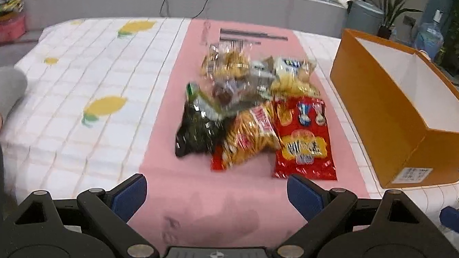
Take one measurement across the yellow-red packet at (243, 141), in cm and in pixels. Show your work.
True size ≈ 5.4 cm
Endpoints: (234, 118), (250, 158)
Size in the image = √((250 - 234)² + (158 - 118)²) = 43 px
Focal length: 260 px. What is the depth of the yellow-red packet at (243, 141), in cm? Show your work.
Distance = focal length · true size / size in the image = 260 · 5.4 / 43 = 32.7 cm
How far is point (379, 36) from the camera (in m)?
1.723
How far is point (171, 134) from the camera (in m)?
0.347
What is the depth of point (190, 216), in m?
0.258
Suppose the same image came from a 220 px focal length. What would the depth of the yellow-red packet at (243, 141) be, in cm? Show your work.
Distance = focal length · true size / size in the image = 220 · 5.4 / 43 = 27.6 cm
